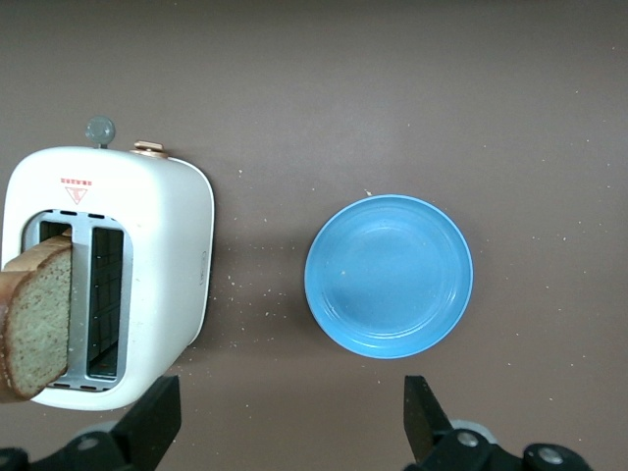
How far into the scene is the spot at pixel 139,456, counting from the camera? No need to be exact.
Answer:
Close to 116 millimetres.
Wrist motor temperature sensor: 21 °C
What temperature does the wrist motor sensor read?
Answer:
21 °C
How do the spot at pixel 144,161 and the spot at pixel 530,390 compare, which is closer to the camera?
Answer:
the spot at pixel 144,161
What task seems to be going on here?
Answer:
Making toast
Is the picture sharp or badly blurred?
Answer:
Fairly sharp
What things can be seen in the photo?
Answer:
A white toaster, a slice of bread, a blue plate, crumbs and two black gripper fingers are in view.
